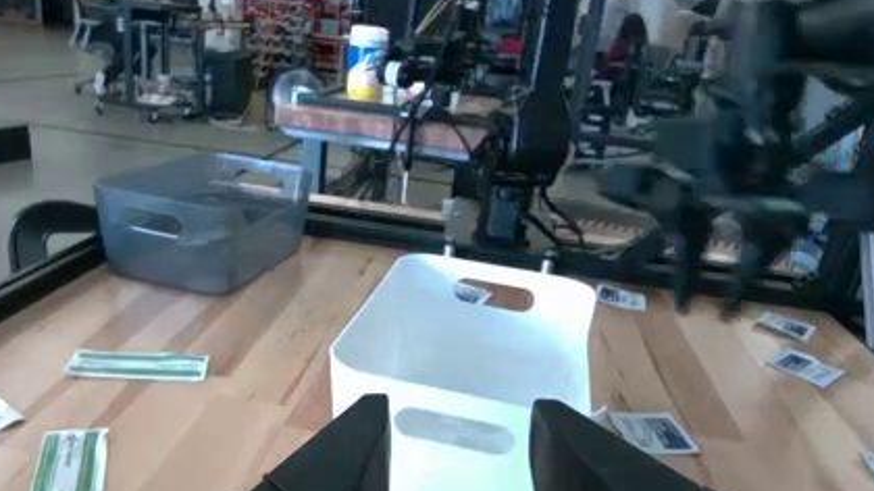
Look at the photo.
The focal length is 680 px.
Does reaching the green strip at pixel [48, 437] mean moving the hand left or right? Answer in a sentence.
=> The side of the gripper that the green strip at pixel [48, 437] is on is the left.
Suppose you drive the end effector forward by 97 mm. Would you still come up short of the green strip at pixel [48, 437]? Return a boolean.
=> true
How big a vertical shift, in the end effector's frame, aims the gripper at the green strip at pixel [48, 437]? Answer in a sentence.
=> In the tool frame, the up-or-down offset from the tool line to the green strip at pixel [48, 437] is 139 mm down.
